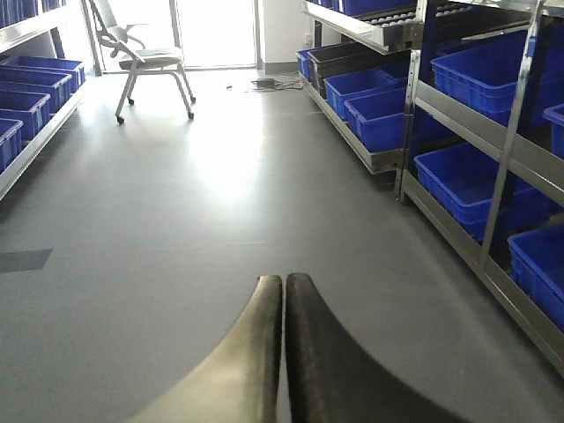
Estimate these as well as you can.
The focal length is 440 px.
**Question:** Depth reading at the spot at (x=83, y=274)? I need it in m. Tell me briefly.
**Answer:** 1.65m, roughly.

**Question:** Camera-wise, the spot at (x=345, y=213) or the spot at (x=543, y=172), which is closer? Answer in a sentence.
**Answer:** The closer one is the spot at (x=543, y=172).

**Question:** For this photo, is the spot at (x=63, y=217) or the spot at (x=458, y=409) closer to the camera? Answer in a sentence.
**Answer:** Pretty sure it's the spot at (x=458, y=409).

